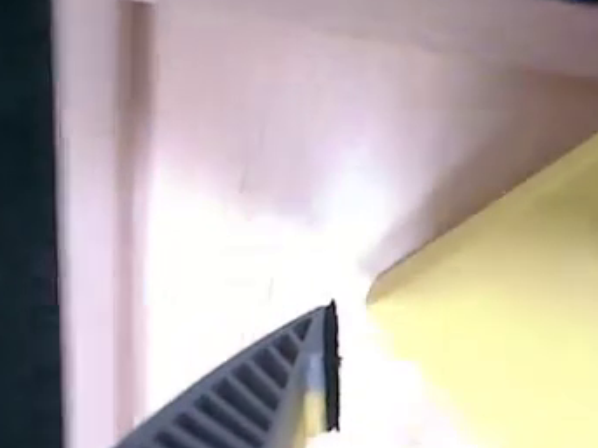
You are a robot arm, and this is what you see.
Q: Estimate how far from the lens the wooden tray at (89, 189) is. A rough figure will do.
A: 14 centimetres
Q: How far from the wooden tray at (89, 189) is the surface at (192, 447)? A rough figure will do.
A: 6 centimetres
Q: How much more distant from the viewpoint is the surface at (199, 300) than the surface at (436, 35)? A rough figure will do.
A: 3 centimetres
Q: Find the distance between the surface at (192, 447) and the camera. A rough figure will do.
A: 10 centimetres
